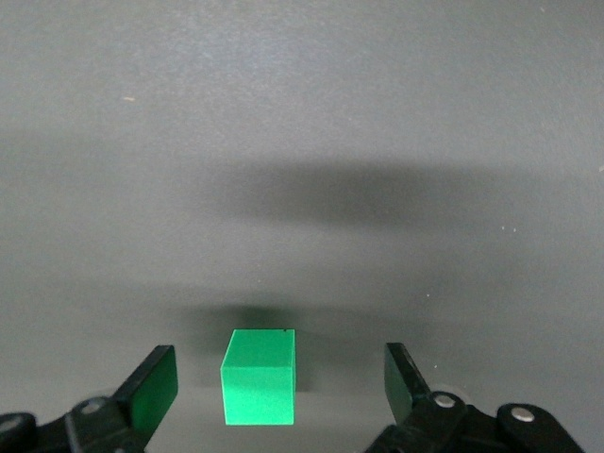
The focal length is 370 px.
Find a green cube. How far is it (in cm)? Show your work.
Location: (259, 363)
Edges: (258, 329), (258, 424)
Span in pixels = 424 − 329 = 95 px
Actual span ≈ 4.6 cm
Distance = focal length × actual span ÷ span in pixels = 370 × 4.6 ÷ 95 = 17.9 cm
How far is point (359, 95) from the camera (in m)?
0.17
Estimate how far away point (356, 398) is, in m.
0.21
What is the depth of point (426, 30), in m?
0.16
